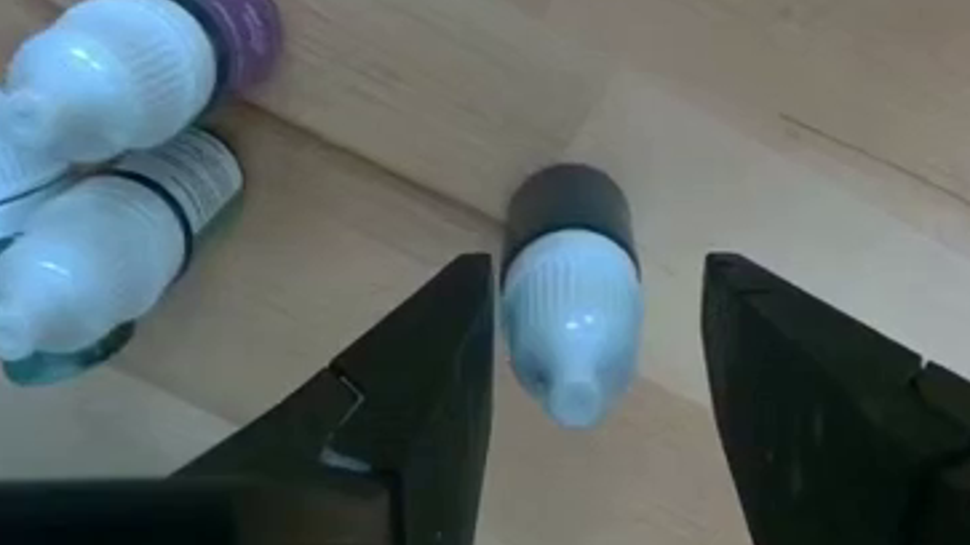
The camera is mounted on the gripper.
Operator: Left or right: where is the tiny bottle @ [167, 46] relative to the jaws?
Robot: left
